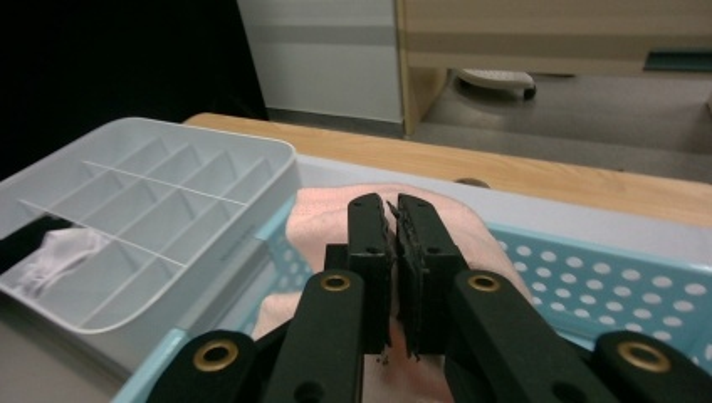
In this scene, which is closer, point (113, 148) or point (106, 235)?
point (106, 235)

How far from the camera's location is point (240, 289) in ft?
0.827

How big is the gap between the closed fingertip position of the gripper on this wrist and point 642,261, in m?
0.185

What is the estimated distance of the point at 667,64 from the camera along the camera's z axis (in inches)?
42.64

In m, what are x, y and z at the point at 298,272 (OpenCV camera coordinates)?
(-0.047, 0.059, 0.307)

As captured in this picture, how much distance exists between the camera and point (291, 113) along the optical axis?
6.073ft

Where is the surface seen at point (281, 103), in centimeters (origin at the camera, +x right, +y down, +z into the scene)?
(-36.7, -50.0, 183.6)

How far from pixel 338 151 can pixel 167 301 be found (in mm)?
332

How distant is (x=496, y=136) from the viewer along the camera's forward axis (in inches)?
60.22

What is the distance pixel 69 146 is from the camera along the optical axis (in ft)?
1.461

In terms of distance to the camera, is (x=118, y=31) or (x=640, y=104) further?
(x=640, y=104)

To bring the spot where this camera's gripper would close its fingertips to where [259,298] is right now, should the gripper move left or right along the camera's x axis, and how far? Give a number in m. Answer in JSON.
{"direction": "left", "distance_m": 0.080}

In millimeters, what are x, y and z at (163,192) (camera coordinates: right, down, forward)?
(-213, -11, 405)

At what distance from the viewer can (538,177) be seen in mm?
429

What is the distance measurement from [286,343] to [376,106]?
162.3 centimetres

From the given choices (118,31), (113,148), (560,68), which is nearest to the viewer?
(113,148)

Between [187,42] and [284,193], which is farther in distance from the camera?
[187,42]

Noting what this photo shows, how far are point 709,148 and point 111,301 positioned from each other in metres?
1.791

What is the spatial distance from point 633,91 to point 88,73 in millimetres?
2145

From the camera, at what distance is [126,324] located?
0.234 meters

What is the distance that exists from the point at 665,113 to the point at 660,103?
92mm

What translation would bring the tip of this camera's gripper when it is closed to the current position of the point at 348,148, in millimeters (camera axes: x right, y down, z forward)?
(-17, -87, 422)

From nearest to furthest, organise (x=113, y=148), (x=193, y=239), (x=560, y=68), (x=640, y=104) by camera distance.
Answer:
(x=193, y=239)
(x=113, y=148)
(x=560, y=68)
(x=640, y=104)

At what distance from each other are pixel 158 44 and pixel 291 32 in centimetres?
54.7

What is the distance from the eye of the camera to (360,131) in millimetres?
1723

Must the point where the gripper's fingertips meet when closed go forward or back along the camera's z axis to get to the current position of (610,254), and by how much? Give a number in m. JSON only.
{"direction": "forward", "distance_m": 0.102}

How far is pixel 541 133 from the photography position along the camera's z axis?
1505 mm
